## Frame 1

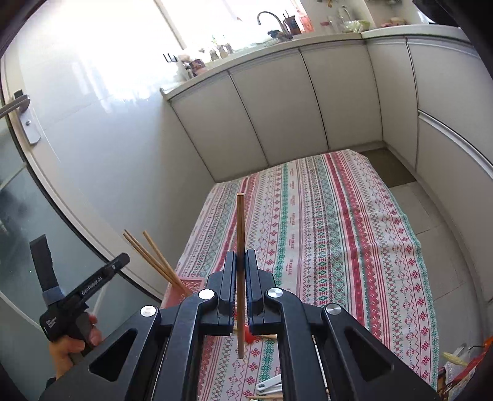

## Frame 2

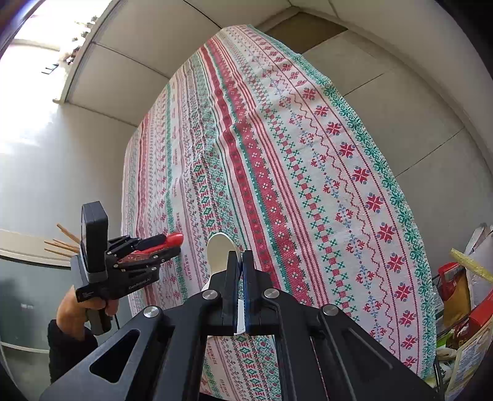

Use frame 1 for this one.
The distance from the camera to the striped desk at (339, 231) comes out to 390 mm.
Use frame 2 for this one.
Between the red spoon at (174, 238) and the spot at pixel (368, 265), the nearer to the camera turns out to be the spot at pixel (368, 265).
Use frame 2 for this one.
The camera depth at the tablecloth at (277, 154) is 210 mm.
